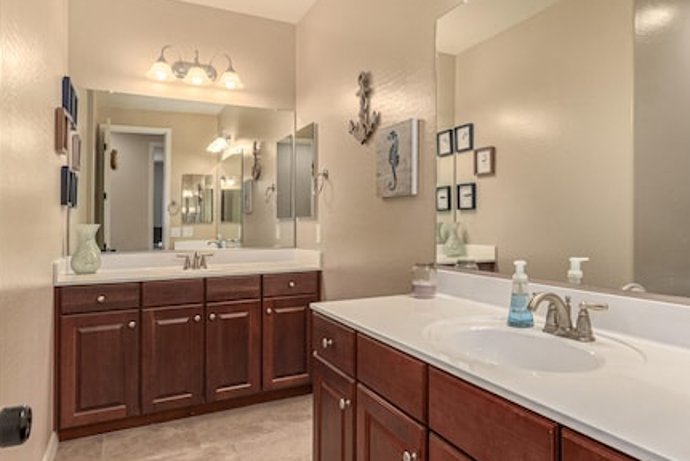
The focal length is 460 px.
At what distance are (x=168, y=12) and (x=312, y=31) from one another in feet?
3.20

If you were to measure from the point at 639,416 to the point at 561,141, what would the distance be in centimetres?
95

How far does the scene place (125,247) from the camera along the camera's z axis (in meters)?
3.21

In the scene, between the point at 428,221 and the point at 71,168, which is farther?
the point at 71,168

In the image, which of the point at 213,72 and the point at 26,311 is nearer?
the point at 26,311

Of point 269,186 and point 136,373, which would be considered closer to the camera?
point 136,373

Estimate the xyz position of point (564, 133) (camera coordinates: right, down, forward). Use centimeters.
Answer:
(70, -31, 140)

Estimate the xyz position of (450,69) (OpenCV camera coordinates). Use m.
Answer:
(0.44, -0.67, 1.85)

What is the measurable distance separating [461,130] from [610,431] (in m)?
1.34

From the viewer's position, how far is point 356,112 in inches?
104

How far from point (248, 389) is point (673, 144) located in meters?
2.61

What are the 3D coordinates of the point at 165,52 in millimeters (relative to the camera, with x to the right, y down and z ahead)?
(-1212, -1225, 3209)

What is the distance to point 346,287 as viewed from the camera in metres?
2.75

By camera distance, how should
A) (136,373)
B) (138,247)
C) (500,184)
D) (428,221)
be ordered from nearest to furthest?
1. (500,184)
2. (428,221)
3. (136,373)
4. (138,247)

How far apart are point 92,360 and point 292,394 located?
121cm

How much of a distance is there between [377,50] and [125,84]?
1777mm

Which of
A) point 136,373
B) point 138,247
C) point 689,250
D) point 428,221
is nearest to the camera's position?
point 689,250

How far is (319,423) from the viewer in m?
1.68

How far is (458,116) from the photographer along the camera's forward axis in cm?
181

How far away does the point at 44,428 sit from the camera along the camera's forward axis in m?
2.21

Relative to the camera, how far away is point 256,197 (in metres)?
3.53

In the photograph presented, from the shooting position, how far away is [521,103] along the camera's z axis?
1.54 meters

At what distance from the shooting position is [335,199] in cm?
295
